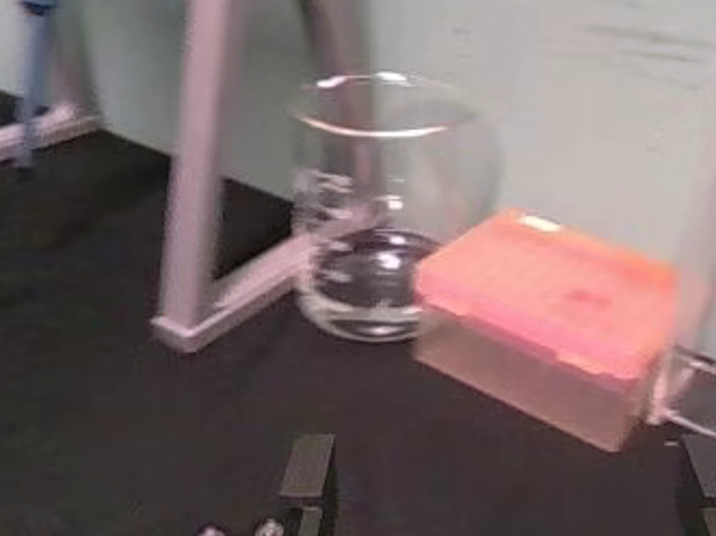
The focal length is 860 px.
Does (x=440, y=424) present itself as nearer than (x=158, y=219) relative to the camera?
Yes

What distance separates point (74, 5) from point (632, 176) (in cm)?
45.4

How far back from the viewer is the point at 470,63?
0.454m

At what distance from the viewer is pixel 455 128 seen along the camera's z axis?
38.8cm

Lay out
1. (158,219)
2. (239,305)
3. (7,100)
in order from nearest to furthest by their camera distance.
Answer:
(239,305), (158,219), (7,100)

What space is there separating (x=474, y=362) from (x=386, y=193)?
90 millimetres

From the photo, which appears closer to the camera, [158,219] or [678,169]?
[678,169]

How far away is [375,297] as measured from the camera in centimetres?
42.8

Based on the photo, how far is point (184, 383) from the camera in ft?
1.362

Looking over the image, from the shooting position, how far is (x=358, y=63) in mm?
476

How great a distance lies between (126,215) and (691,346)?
35.7 cm

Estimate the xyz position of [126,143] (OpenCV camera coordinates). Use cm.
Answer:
(-17.5, -9.6, 67.1)

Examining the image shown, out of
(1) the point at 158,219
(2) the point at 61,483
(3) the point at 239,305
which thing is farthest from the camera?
(1) the point at 158,219

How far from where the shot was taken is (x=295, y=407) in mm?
400

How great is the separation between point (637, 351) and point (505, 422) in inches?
2.81

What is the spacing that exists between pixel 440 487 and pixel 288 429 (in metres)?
0.073

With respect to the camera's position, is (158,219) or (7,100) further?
(7,100)

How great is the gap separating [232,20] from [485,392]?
0.682 ft

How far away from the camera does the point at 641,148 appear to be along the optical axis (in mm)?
408

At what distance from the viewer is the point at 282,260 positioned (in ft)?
1.606

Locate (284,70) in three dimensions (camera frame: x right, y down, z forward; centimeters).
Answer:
(-4.6, -12.7, 54.6)

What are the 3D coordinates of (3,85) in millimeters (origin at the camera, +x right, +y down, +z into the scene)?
(-306, -161, 771)

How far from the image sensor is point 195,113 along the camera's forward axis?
400 mm
